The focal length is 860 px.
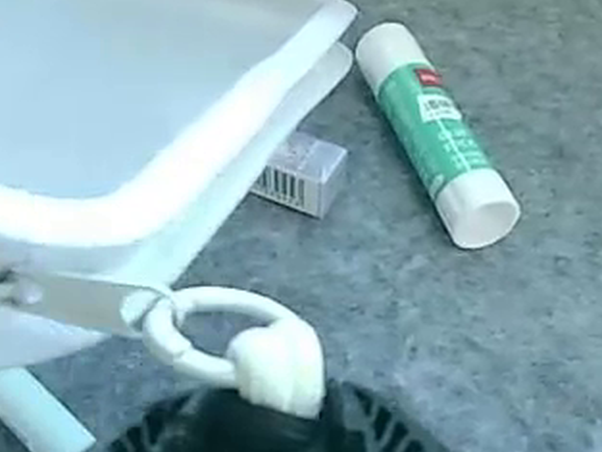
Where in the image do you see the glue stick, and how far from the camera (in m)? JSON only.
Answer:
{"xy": [435, 149], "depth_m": 0.245}

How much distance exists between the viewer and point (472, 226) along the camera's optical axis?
233 millimetres

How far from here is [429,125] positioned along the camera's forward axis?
0.820 feet

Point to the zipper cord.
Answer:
[281,360]

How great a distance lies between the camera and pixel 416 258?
23.7cm

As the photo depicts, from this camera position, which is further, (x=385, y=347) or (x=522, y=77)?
(x=522, y=77)

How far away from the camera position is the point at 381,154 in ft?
0.86

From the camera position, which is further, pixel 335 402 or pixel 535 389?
pixel 535 389

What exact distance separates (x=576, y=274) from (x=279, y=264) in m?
0.08

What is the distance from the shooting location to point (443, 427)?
0.20 metres

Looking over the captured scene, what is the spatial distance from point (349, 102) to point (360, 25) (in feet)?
0.14

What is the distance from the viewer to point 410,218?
24.6 centimetres

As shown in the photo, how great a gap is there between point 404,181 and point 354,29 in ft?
0.25

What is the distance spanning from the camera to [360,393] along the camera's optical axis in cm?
12.3

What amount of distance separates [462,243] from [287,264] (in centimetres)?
4.9

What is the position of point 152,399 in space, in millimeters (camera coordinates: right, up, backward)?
(-36, -42, -210)

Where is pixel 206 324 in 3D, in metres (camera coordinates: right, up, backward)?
(-0.024, -0.025, -0.223)

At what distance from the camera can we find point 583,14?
308 millimetres

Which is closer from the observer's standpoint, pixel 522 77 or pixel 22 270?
pixel 22 270
